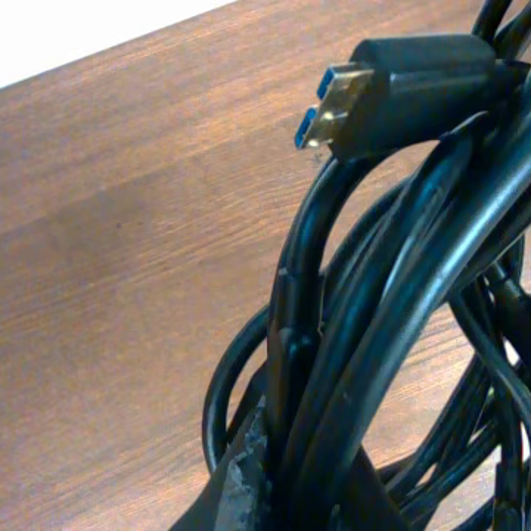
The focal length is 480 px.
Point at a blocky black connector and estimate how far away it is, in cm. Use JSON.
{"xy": [415, 83], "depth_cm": 7.1}
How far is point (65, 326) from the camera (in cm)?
45.1
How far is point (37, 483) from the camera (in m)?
0.43
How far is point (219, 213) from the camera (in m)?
0.47
